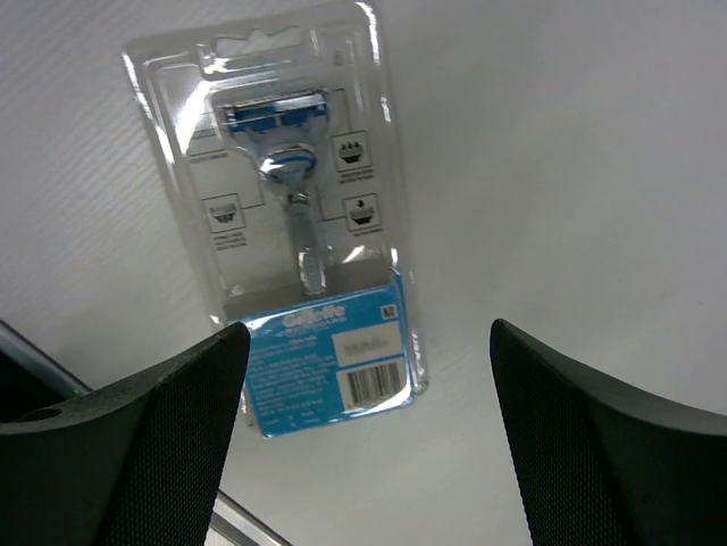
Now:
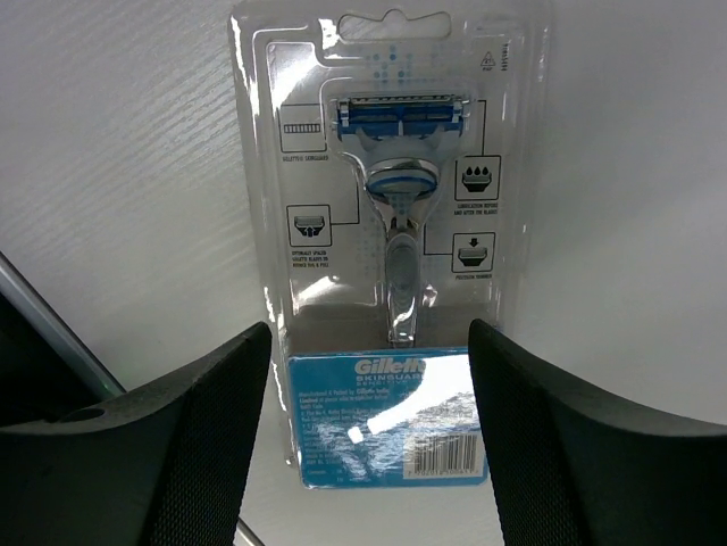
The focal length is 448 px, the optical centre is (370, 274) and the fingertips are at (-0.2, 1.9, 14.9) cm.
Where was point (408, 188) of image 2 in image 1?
[294, 167]
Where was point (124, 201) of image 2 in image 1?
[62, 219]
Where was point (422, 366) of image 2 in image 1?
[337, 311]
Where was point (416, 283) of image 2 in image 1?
[317, 243]
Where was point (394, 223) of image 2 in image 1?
[291, 198]
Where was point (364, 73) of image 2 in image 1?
[241, 82]
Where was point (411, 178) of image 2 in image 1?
[295, 158]
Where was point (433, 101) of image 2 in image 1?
[299, 95]
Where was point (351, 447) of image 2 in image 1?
[296, 393]
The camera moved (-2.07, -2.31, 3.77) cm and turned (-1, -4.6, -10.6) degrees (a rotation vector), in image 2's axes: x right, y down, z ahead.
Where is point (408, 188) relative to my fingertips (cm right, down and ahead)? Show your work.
Match in image 1: (294, 167)
Lens distortion: small
With the camera's turn undone = (294, 167) rotated by (1, 4.6, 10.6) degrees = (352, 151)
Disparity in x = 352 − 408 = -56 px
Pixels from centre = 352 − 370 = -18 px
Depth = (focal length × move right − pixels from centre × move ahead) ÷ disparity = (448 × (-2.07) − (-18) × 3.77) ÷ (-56) = (-927.36 − (-67.86)) ÷ (-56) = -859.5 ÷ (-56) = 15.3 cm
Right of the camera = (x − centre x) × depth ÷ focal length = (408 − 370) × 15.3 ÷ 448 = 1.3 cm
Down from the camera = (y − centre y) × depth ÷ focal length = (188 − 274) × 15.3 ÷ 448 = -2.9 cm
From the fingertips = (right, down, depth) − fingertips = (1.3, -2.9, 15.3) − (-0.2, 1.9, 14.9) = (1.5, -4.8, 0.4) cm
Is that point where the fingertips would close? no
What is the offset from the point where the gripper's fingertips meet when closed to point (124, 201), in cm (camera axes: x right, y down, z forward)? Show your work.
Match in image 1: (62, 219)
Lens distortion: small
With the camera's turn undone = (62, 219) rotated by (1, 4.6, 10.6) degrees = (126, 164)
Disparity in y = 164 − 201 = -37 px
Pixels from centre = 164 − 274 = -110 px
Depth = (focal length × move down − pixels from centre × move ahead) ÷ disparity = (448 × (-2.31) − (-110) × 3.77) ÷ (-37) = (-1034.88 − (-414.7)) ÷ (-37) = -620.18 ÷ (-37) = 16.8 cm
Right of the camera = (x − centre x) × depth ÷ focal length = (124 − 370) × 16.8 ÷ 448 = -9.2 cm
Down from the camera = (y − centre y) × depth ÷ focal length = (201 − 274) × 16.8 ÷ 448 = -2.7 cm
From the fingertips = (right, down, depth) − fingertips = (-9.2, -2.7, 16.8) − (-0.2, 1.9, 14.9) = (-9.0, -4.6, 1.9) cm
Is that point where the fingertips would close? no
